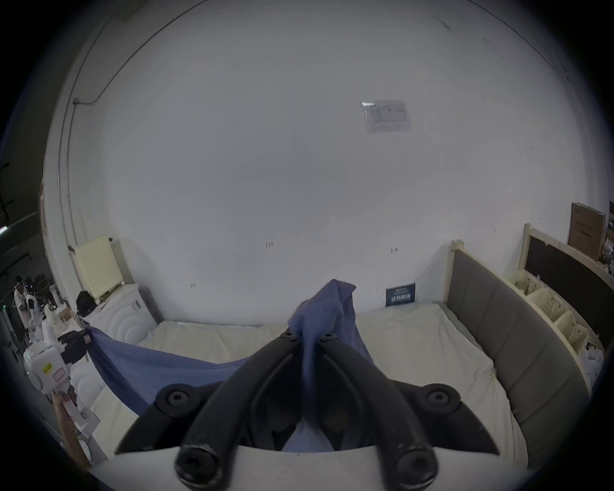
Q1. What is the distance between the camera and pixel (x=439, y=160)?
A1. 66.0 cm

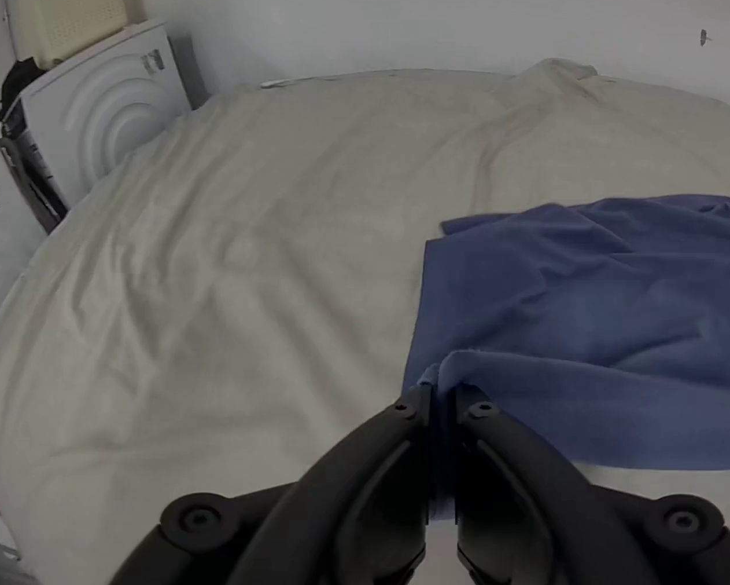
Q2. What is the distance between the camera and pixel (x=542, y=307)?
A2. 19.8 cm

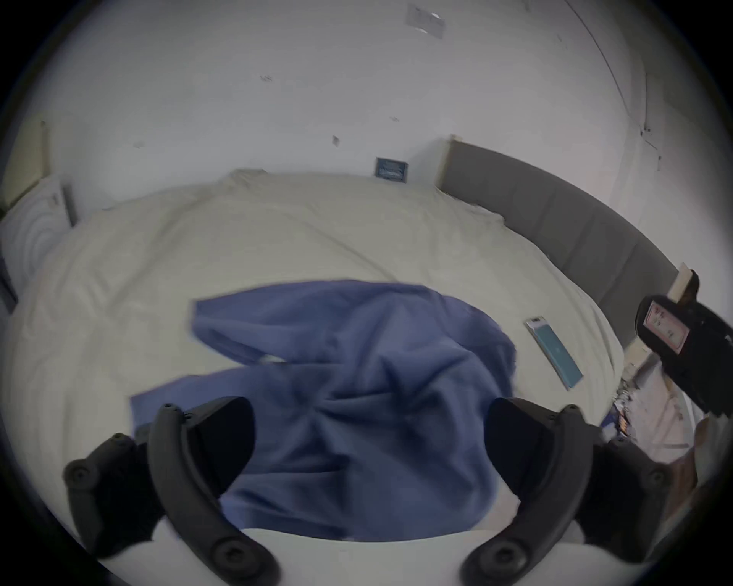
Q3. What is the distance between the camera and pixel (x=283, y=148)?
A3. 78.2 cm

